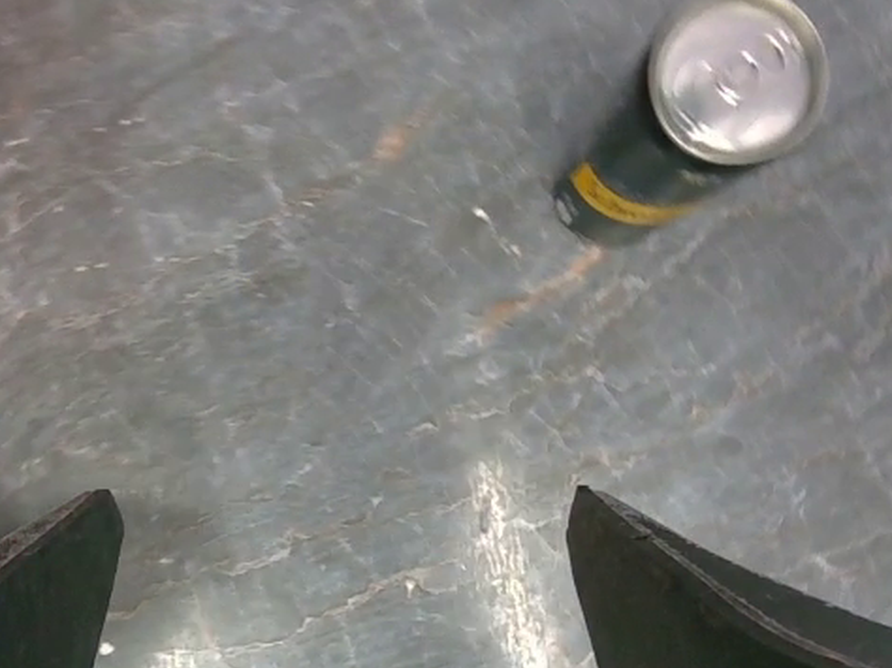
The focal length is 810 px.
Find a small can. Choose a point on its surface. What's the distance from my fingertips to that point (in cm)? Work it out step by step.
Where the fingertips would meet: at (341, 511), depth ~ 14.9 cm
Small can: at (717, 113), depth ~ 25.0 cm
Forward = object depth - fingertip depth = 25.0 - 14.9 = 10.1 cm
Right of the fingertips ~ 11.5 cm
Down from the fingertips ~ -11.1 cm
Straight-line distance = sqrt(forward**2 + right**2 + down**2) = sqrt(10.1**2 + 11.5**2 + (-11.1)**2) = 18.9 cm
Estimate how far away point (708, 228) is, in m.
0.393
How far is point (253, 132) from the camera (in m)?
0.407
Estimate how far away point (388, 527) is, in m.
0.403
